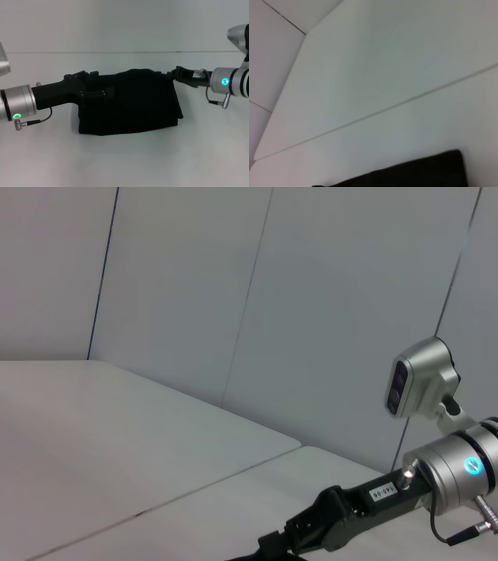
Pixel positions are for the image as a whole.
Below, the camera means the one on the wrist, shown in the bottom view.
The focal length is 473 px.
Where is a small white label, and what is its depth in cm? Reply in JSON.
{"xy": [383, 490], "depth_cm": 40.3}
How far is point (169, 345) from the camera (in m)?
1.07
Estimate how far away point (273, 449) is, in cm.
84.1
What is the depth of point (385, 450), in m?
0.88
